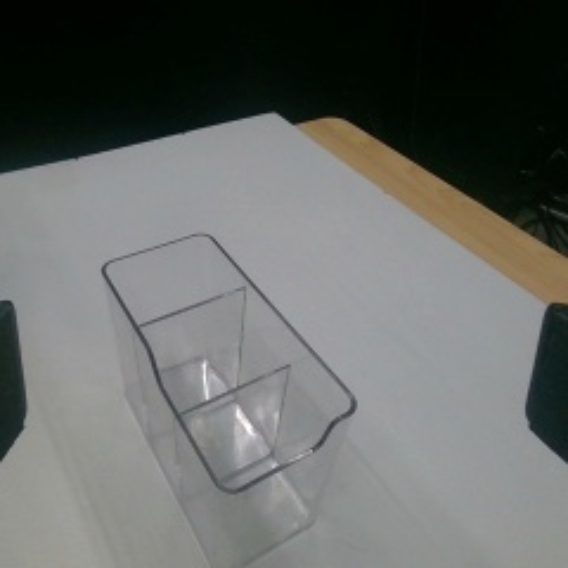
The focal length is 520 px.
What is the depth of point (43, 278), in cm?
39.9
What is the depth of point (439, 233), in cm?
45.9
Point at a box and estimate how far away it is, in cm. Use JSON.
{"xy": [237, 460], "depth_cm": 28.8}
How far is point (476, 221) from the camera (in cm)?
50.4
